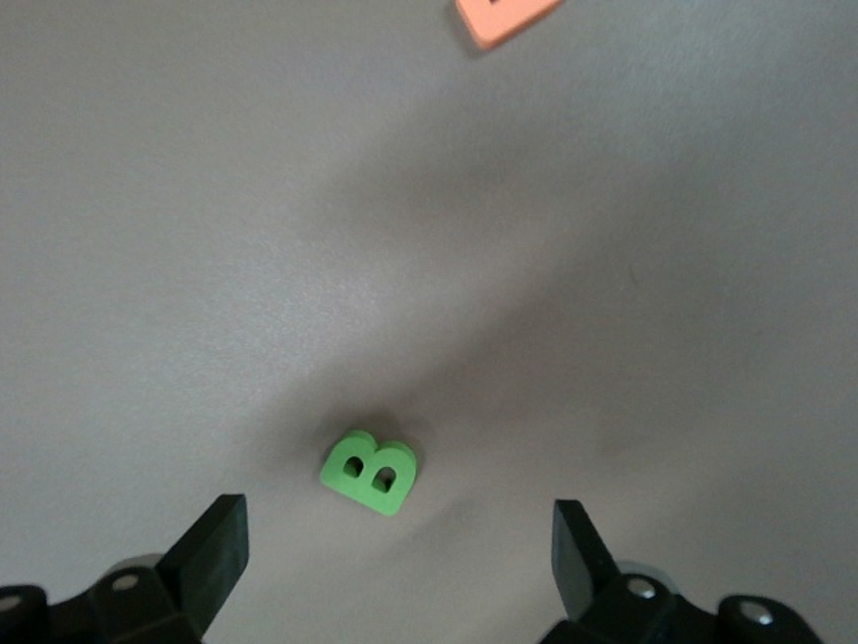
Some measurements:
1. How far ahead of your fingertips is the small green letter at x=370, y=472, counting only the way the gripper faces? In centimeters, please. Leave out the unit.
2.3
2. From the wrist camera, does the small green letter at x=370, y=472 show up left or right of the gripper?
left
